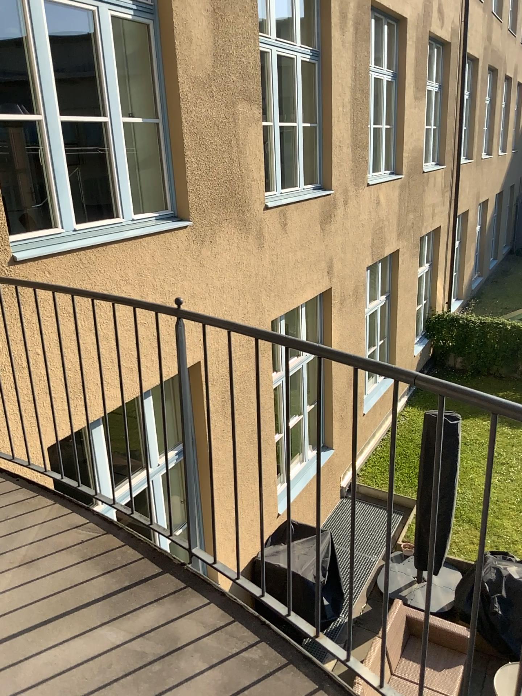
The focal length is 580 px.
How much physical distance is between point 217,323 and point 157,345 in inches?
73.0

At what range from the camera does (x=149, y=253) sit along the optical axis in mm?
4605

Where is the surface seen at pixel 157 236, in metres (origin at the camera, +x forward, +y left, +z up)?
(4.64, 0.84, 0.88)

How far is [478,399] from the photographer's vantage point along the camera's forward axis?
1224 mm

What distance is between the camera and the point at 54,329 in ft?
12.5

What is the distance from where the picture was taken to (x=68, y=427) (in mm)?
4027

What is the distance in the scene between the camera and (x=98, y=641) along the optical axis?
192 cm

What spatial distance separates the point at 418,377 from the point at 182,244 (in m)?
3.66

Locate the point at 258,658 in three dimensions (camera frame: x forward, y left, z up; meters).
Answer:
(1.82, 0.01, -0.98)

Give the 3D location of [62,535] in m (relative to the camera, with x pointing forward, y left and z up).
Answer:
(2.46, 0.85, -0.81)

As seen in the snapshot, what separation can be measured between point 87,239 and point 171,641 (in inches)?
119

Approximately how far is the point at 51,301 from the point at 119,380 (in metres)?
0.72

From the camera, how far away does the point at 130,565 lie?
227 centimetres

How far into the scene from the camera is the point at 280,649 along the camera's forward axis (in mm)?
1845

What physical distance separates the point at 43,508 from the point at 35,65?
2818mm

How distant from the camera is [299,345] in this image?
1606 millimetres

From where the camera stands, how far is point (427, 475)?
1.36 m
